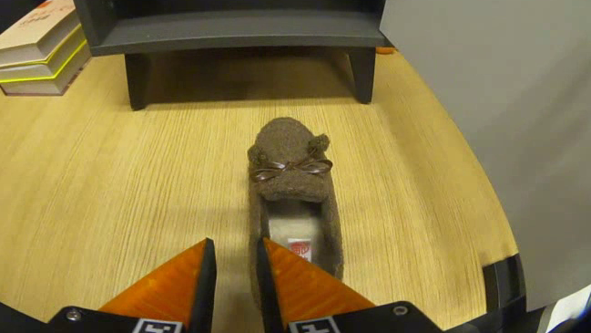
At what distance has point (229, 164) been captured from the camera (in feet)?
1.148

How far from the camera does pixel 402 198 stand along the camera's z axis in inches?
13.71

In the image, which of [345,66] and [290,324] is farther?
[345,66]

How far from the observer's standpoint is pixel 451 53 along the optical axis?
216 millimetres

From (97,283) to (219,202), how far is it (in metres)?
0.173

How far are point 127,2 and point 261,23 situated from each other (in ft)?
0.679

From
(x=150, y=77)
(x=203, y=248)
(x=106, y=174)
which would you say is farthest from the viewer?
(x=150, y=77)

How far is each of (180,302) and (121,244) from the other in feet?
0.769

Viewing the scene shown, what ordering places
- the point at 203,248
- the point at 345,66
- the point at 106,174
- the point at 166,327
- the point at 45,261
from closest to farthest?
1. the point at 166,327
2. the point at 203,248
3. the point at 45,261
4. the point at 106,174
5. the point at 345,66

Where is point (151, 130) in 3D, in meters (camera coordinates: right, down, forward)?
(-0.191, -0.052, 0.364)

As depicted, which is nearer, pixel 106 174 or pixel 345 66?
pixel 106 174

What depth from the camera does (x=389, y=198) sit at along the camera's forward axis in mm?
347

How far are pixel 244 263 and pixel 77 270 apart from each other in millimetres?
185

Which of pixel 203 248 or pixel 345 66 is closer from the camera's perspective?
pixel 203 248

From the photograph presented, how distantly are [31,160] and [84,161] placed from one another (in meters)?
0.096

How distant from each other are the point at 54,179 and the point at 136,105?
170mm

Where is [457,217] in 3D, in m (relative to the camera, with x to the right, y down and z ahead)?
(0.210, 0.081, 0.339)

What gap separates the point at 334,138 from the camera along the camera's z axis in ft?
1.289

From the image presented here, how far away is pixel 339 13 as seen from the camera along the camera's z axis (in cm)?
35.1

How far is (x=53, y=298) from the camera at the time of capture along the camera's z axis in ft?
0.710

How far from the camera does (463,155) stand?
39.5 cm

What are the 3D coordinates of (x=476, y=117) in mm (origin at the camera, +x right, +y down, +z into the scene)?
(148, -37, 205)

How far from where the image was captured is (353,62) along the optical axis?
0.396 m
